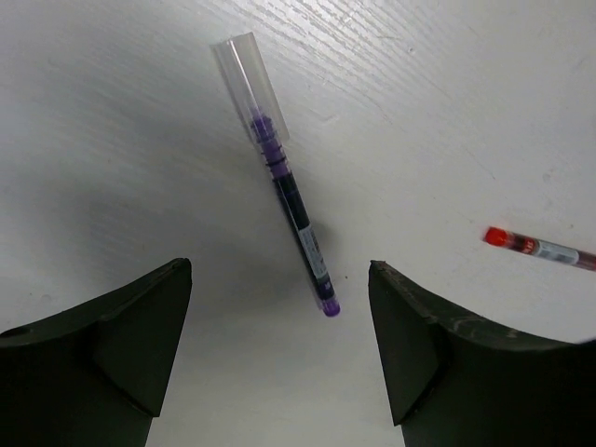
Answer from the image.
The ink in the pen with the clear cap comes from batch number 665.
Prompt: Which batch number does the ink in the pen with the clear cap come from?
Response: The ink comes from batch number 665.

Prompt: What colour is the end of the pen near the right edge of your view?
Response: The end of that pen is red.

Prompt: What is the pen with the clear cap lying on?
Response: A pale, flat surface

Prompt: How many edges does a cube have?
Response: A cube has twelve edges.

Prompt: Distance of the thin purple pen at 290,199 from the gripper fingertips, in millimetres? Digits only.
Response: 32

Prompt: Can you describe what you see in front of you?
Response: I see a dark purple pen with a clear cap on a pale surface, part of a red-ended pen at the right, and two black gripper fingers at the bottom.

